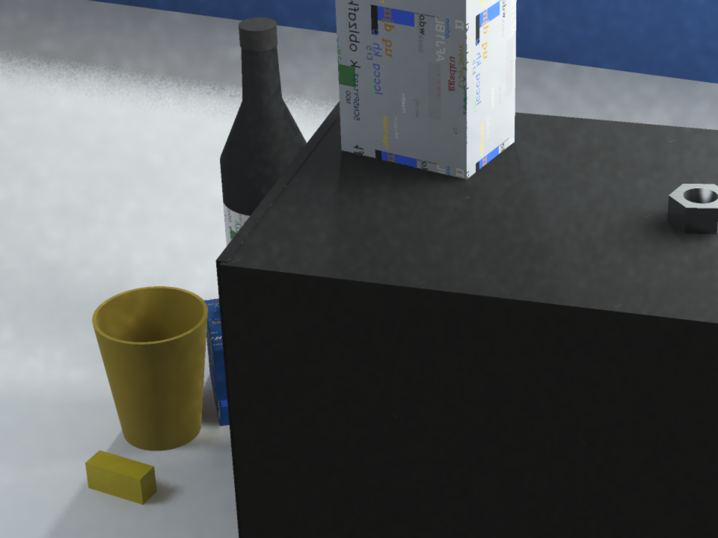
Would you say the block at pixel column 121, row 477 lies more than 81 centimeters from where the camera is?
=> Yep
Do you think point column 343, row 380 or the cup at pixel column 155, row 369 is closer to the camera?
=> Point column 343, row 380
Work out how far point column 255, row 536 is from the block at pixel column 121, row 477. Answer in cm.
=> ~24.4 centimeters
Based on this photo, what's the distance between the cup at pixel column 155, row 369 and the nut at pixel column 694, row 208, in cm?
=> ~48.5 centimeters
